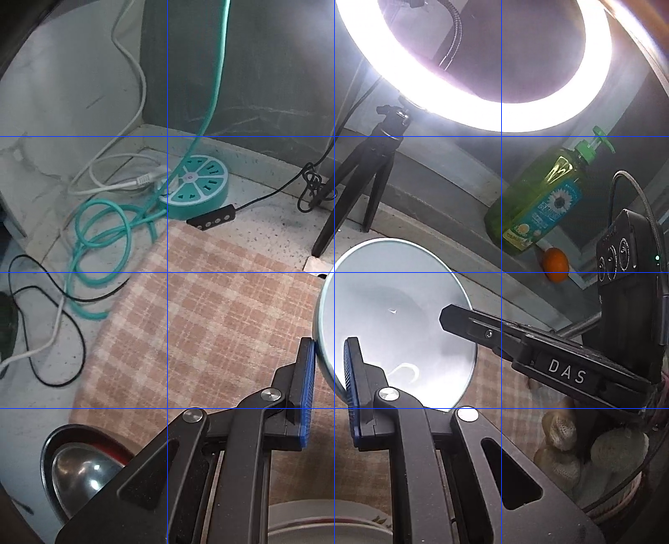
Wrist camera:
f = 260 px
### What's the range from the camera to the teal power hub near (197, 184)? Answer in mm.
306

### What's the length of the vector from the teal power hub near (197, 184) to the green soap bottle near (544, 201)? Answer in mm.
500

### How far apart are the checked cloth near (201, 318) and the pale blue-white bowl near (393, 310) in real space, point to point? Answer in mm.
178

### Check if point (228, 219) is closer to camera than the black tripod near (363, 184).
no

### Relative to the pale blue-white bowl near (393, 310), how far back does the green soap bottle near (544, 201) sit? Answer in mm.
99

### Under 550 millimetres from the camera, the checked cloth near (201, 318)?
yes

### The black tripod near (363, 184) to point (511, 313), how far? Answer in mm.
413

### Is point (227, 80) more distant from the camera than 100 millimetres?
yes

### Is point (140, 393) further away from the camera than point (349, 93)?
no

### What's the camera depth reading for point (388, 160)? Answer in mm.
259

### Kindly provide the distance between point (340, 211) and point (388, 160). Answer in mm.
82

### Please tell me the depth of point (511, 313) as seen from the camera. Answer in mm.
430

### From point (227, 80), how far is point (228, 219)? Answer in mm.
204

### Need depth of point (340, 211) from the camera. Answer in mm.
295

